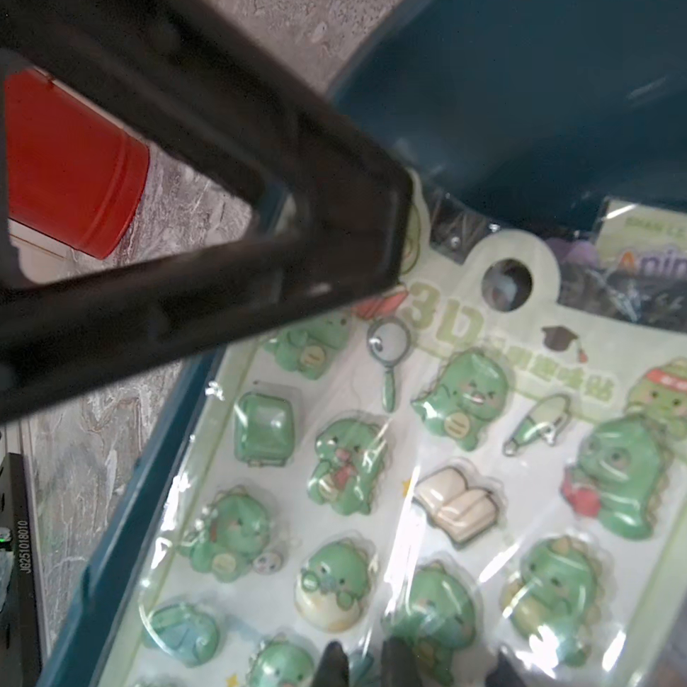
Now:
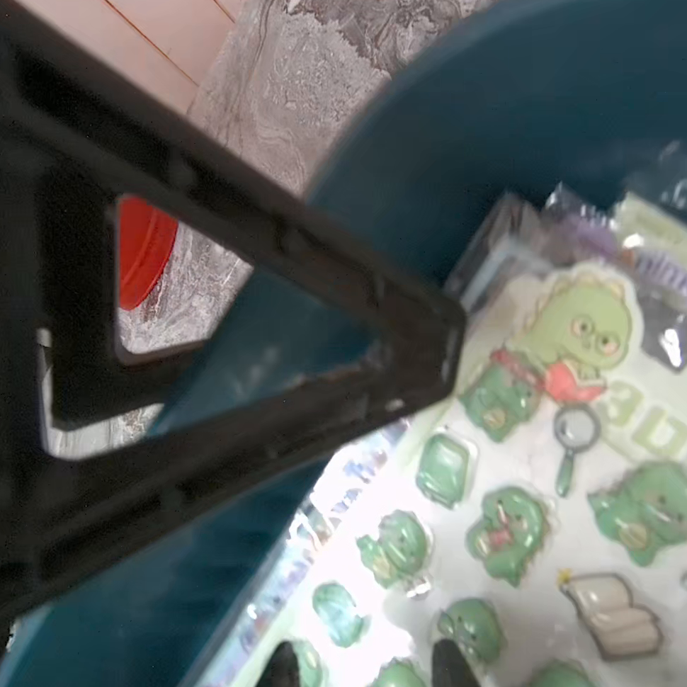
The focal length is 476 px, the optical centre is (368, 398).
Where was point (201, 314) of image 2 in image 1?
[171, 246]
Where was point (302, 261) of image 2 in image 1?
moved
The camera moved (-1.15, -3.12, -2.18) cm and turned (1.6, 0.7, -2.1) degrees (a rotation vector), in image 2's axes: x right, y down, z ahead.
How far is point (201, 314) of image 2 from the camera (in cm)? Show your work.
In image 1: (171, 246)
Lens distortion: small, but non-square pixels can throw off triangulation
Depth by eye ≈ 31.1 cm
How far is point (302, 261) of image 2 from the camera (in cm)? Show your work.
In image 1: it moved, so can't triangulate
Depth by eye ≈ 8.0 cm
